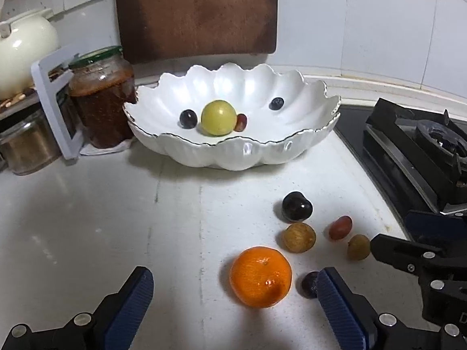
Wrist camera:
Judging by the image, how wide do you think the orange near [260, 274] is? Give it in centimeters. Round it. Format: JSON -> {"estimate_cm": 4}
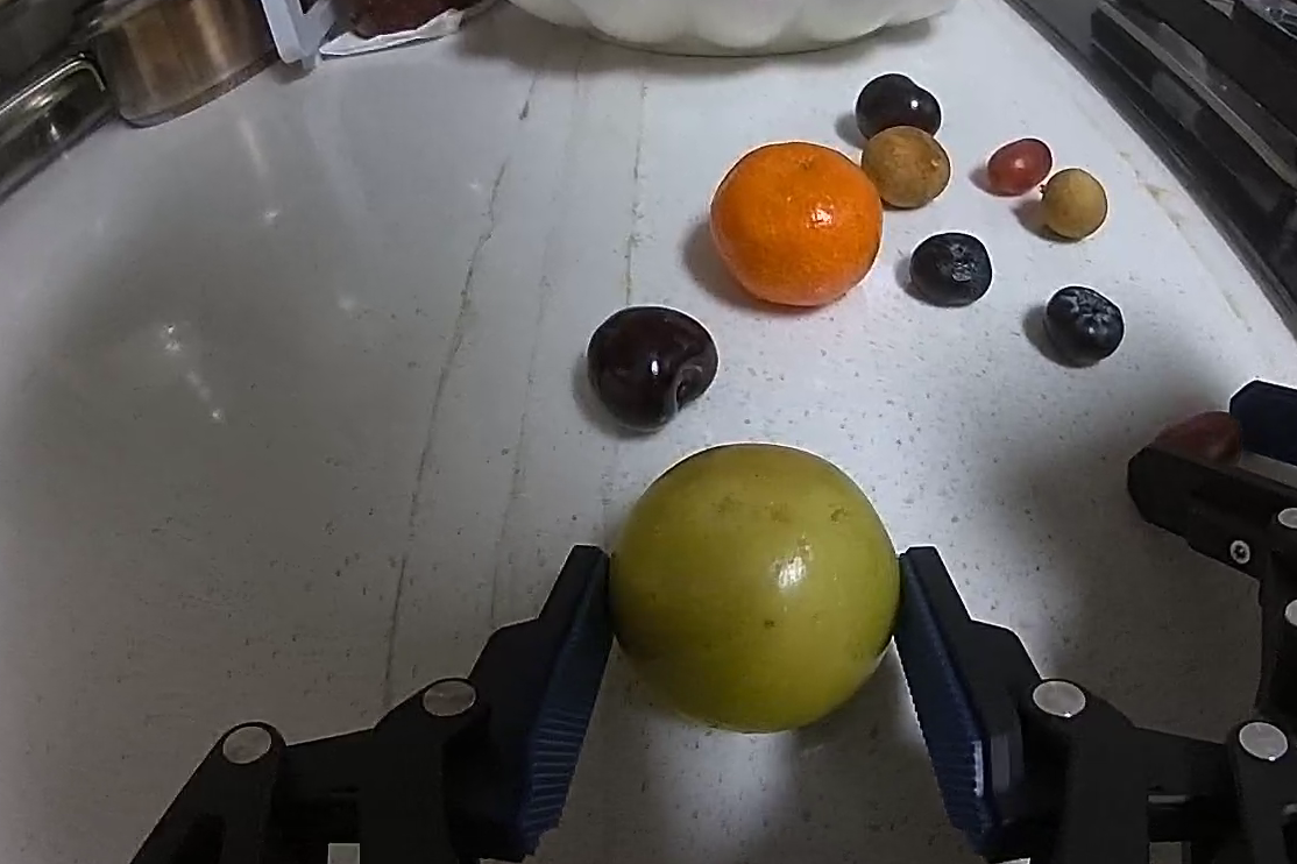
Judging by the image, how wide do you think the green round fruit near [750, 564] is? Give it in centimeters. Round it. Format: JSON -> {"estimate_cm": 4}
